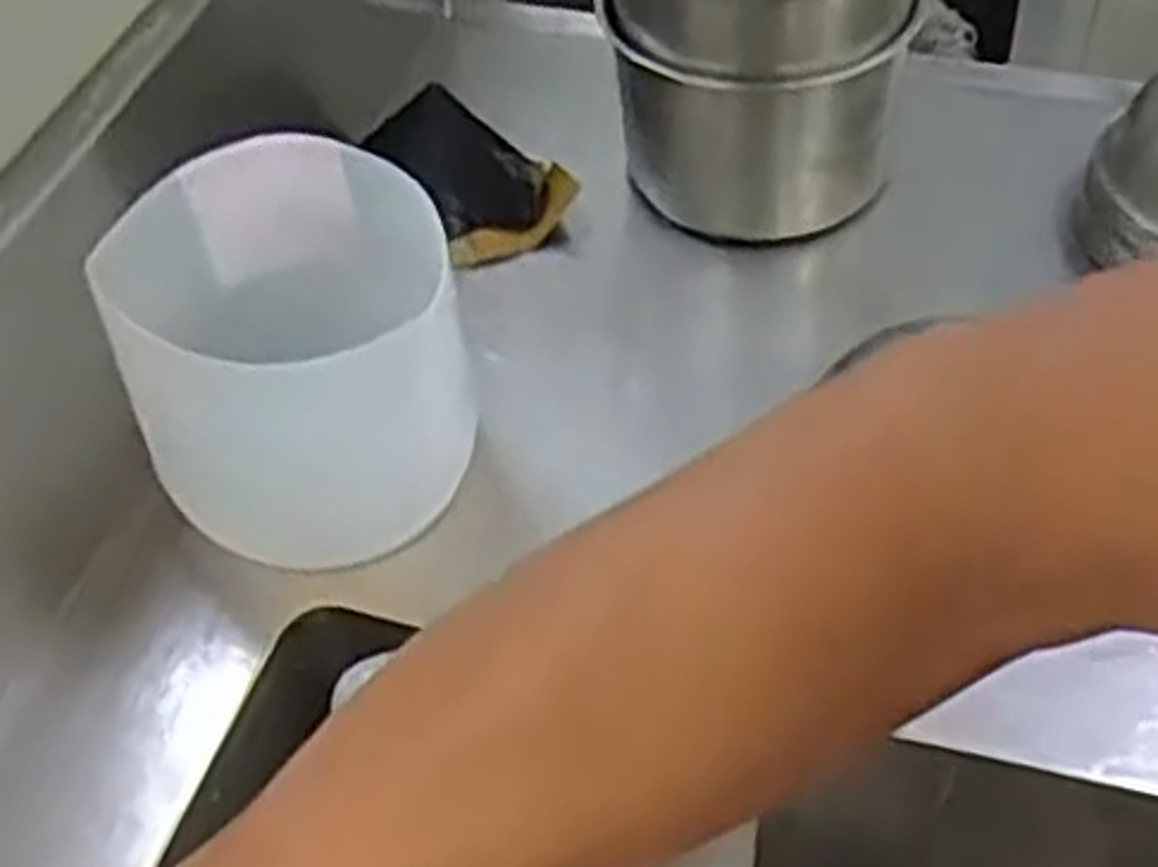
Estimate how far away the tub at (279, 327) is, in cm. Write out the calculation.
Endpoints: (230, 143), (371, 562)
Real span ≈ 20.4 cm
Span in pixels = sqrt((371 - 230)^2 + (562 - 143)^2) = 442 px
Focal length ≈ 1400 px
Depth = focal length * real span / span in pixels = 1400 * 20.4 / 442 = 64.6 cm
